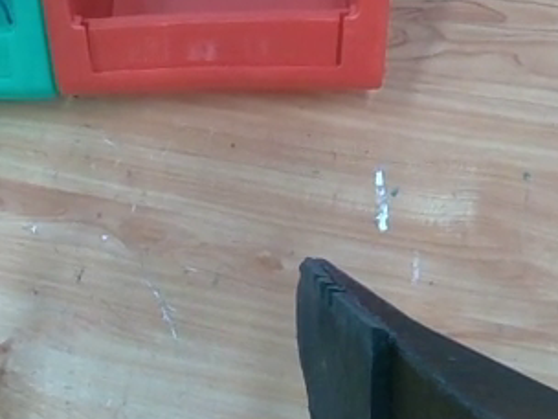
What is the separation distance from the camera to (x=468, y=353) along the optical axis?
0.346 ft

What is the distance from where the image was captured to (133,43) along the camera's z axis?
28.0 cm

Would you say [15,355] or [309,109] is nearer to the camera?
[15,355]

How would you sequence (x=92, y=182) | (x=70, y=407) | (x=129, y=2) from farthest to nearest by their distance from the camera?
(x=129, y=2) > (x=92, y=182) > (x=70, y=407)

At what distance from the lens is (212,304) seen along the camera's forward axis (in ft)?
0.948

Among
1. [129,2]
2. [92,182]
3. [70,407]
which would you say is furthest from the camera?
[129,2]

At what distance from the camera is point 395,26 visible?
32.5 cm

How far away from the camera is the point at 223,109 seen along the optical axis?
1.036ft

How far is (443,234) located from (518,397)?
0.208m

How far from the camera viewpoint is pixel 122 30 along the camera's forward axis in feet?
0.911

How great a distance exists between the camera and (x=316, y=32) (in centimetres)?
27.7

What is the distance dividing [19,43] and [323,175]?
0.124 metres

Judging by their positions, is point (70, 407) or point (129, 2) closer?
point (70, 407)

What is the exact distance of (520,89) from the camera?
0.313 metres

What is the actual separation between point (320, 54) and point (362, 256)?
0.074 m

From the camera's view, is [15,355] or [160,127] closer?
[15,355]

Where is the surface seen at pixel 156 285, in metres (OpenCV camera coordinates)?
(-0.046, 0.028, 0.292)

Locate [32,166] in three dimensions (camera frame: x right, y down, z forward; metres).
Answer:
(-0.101, -0.018, 0.311)

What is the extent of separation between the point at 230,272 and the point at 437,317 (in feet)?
0.239

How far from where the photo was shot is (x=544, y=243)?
0.959 feet

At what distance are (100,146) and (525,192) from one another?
0.160 m

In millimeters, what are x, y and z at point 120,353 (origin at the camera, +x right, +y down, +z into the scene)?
(-58, 52, 284)

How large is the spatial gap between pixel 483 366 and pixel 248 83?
203 millimetres
